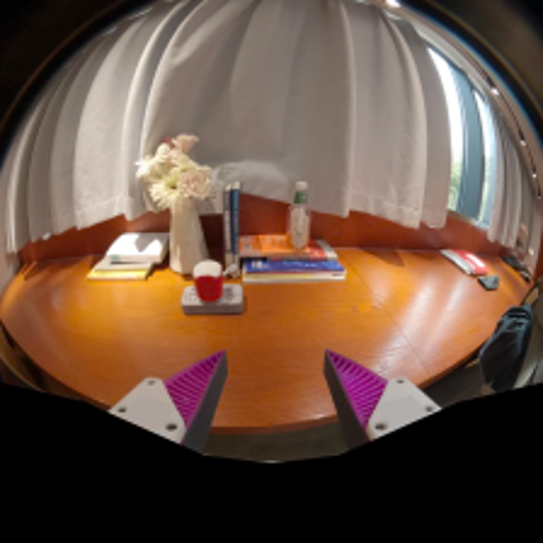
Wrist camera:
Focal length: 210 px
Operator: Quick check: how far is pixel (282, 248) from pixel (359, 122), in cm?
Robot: 53.8 centimeters
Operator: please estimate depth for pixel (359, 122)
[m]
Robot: 0.556 meters
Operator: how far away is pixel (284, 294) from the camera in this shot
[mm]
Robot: 533 millimeters
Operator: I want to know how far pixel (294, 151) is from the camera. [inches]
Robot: 24.3 inches
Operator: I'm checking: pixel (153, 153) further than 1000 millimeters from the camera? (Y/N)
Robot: N
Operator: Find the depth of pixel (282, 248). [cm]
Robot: 64.2 centimeters
